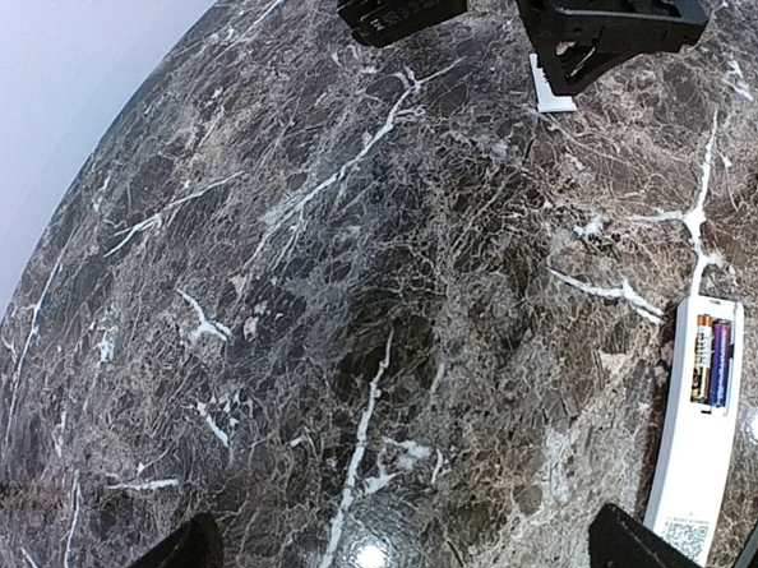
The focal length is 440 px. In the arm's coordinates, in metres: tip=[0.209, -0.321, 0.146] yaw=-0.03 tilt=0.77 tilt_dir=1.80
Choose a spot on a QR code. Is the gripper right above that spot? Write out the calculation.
QR code: pixel (684, 535)
Where the gripper would land: (469, 488)
Offset right in the picture ~ 0.108 m
Offset up in the picture ~ -0.034 m
Picture right, in the arm's axes = (cos(yaw), sin(yaw)) = (cos(-0.03), sin(-0.03)) = (1.000, -0.030)
Picture up, in the arm's axes = (-sin(yaw), cos(yaw)) = (0.030, 1.000)
Move = offset right * picture right + offset up * picture up = 0.108 * (1.000, -0.030) + (-0.034) * (0.030, 1.000) = (0.107, -0.037) m
Goal = tip + move = (0.209, -0.321) + (0.107, -0.037) = (0.316, -0.358) m
Length of the move = sqrt(0.107**2 + (-0.037)**2) = 0.113 m
Lined up (within 0.02 m)? 0.113 >= 0.02, so no
